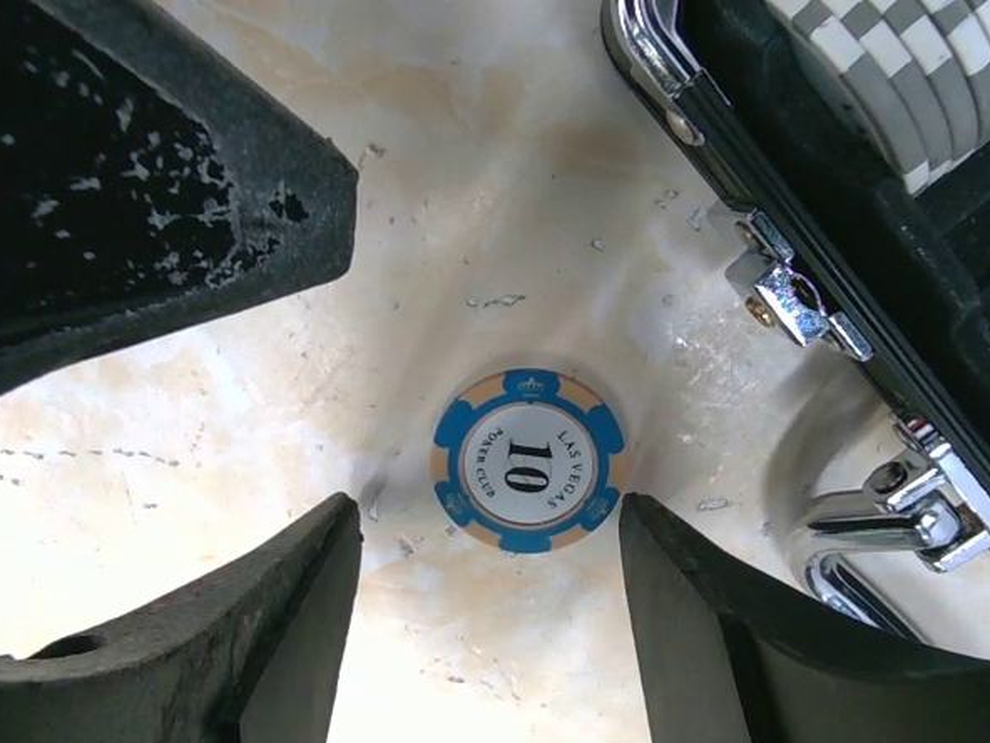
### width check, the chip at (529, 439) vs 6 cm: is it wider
nope

